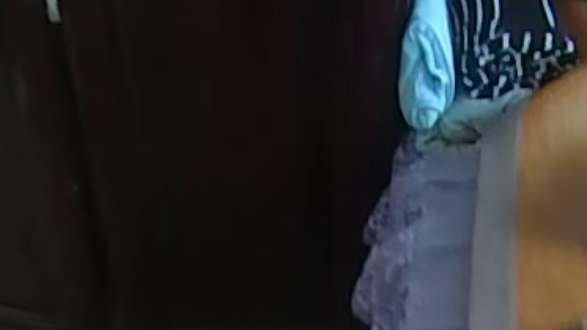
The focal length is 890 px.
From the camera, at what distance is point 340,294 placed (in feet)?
3.815

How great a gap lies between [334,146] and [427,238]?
27.5 cm

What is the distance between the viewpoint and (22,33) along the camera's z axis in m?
0.901

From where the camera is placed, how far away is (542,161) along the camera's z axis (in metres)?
0.834

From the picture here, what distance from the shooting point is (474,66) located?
36.75 inches

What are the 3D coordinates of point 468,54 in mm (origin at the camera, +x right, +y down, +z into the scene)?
(191, -121, 957)

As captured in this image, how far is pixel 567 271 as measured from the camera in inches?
28.84

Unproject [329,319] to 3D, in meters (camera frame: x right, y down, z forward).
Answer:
(0.049, 0.203, 1.168)

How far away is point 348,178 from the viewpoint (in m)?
1.092

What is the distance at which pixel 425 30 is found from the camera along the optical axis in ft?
2.942

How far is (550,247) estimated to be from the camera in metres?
0.759

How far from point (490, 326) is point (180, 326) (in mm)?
600

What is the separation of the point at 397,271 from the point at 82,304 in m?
0.557

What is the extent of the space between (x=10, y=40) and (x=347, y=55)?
13.89 inches

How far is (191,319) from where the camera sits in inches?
47.49

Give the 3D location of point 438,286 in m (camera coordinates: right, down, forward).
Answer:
(0.128, 0.107, 0.774)
